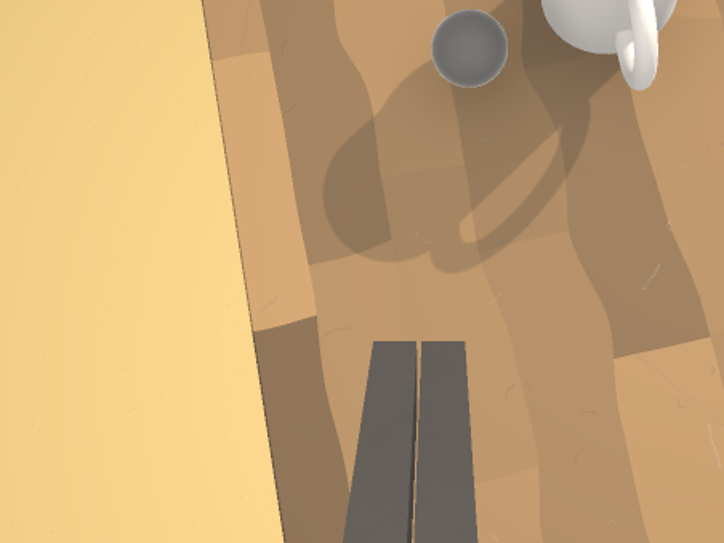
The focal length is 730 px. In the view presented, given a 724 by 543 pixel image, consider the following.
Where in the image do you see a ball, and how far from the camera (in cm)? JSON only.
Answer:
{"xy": [470, 48], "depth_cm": 34.7}

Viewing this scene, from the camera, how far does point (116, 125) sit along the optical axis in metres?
1.215

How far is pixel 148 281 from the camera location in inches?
46.24

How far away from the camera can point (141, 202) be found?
1190 mm

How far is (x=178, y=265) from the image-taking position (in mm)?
1163

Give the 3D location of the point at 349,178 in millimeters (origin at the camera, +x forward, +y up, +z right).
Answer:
(399, 51, -6)

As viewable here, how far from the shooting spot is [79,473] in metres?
1.177

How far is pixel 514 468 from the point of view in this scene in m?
0.364

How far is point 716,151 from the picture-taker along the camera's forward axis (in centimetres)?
34.8

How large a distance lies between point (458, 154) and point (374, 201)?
5.2 cm

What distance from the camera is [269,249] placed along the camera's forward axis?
0.408 meters

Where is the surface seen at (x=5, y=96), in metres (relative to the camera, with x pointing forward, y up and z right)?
(1.277, 0.300, -0.603)
